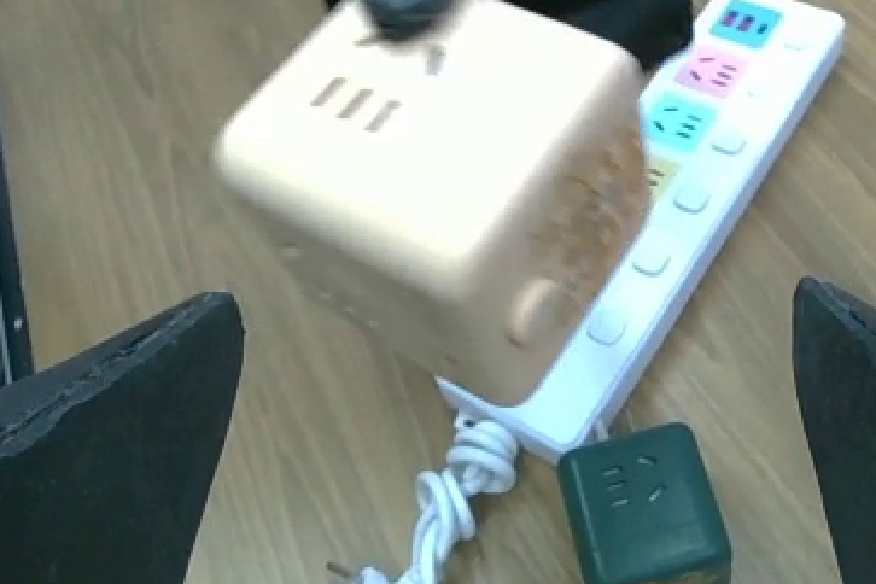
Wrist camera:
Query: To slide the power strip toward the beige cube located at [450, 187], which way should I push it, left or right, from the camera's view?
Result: left
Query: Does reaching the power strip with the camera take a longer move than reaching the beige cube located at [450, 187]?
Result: yes
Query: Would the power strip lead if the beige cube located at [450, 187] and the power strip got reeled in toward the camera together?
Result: no
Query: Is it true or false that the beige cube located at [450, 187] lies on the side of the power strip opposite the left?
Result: false
